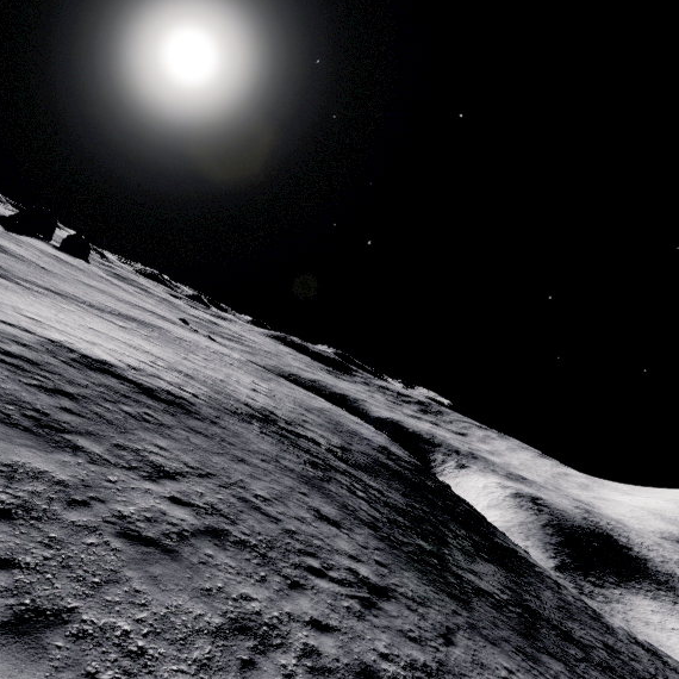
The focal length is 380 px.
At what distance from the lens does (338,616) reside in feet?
27.3

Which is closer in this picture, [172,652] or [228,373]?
[172,652]

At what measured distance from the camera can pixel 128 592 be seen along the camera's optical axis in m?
5.70

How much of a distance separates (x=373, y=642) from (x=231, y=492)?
5161mm

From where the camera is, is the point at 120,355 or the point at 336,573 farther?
the point at 120,355

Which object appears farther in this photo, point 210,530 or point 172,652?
point 210,530

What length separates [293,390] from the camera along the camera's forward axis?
37615 millimetres

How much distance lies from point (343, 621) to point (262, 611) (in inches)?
88.1

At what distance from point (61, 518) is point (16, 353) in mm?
8325

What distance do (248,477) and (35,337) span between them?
993 cm

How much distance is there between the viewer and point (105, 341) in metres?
19.5

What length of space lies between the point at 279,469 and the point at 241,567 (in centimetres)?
693

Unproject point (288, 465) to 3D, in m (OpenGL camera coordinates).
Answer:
(-2.16, -5.37, -15.97)

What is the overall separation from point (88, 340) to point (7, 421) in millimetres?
11056

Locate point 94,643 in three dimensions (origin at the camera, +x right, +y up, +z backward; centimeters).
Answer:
(-312, -388, -471)

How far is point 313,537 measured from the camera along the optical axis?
36.7ft

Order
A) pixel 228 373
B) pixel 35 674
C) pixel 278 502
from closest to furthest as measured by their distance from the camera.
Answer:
1. pixel 35 674
2. pixel 278 502
3. pixel 228 373

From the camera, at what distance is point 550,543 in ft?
238

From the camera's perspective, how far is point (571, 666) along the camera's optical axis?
14.9 m

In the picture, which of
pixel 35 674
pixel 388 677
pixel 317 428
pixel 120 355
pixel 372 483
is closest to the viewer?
pixel 35 674

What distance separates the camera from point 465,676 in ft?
30.5

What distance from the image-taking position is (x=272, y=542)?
9.55 m

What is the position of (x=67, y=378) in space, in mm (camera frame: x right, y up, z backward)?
(-8770, -1287, -12134)
